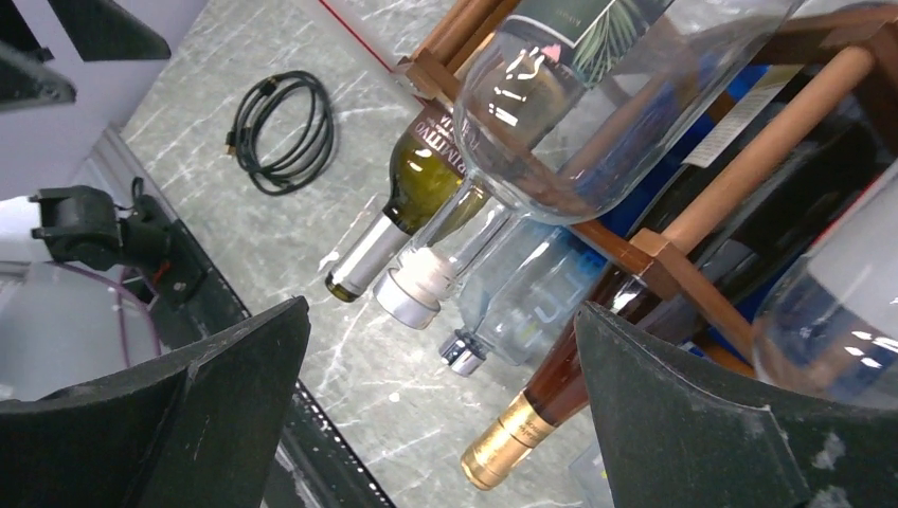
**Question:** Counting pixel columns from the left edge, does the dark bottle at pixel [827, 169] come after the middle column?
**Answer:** yes

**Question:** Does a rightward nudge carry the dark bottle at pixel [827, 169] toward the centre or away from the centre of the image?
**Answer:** away from the centre

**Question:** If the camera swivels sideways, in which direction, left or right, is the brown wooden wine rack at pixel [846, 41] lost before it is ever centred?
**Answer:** left

